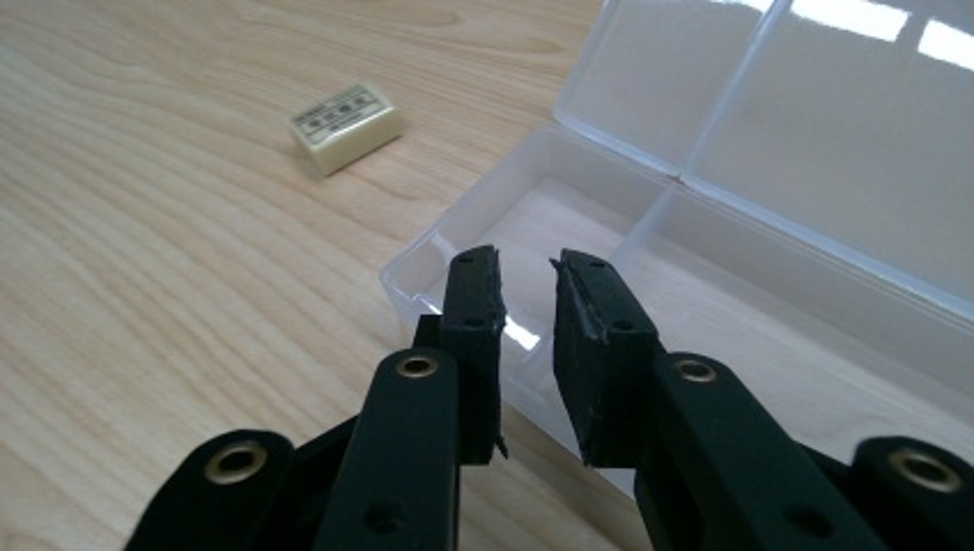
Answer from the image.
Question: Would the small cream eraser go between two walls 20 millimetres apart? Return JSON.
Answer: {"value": false}

